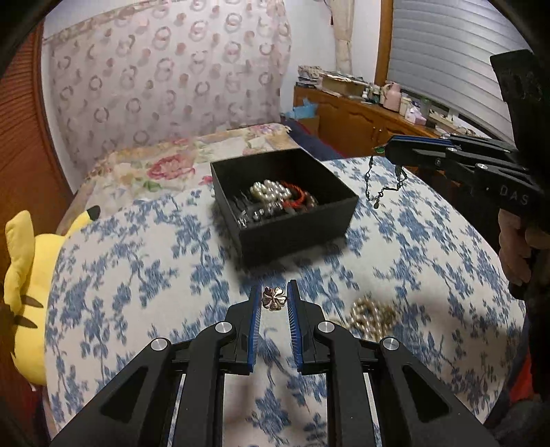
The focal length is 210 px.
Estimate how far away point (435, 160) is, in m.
0.10
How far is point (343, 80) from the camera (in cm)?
131.4
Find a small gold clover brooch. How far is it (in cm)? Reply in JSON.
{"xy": [273, 298], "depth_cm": 12.2}
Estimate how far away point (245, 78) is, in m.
1.60
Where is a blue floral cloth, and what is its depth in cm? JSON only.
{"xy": [138, 275], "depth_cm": 19.0}
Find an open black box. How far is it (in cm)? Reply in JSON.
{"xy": [296, 227], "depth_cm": 19.1}
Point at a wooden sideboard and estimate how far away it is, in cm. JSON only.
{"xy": [361, 120], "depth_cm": 135.9}
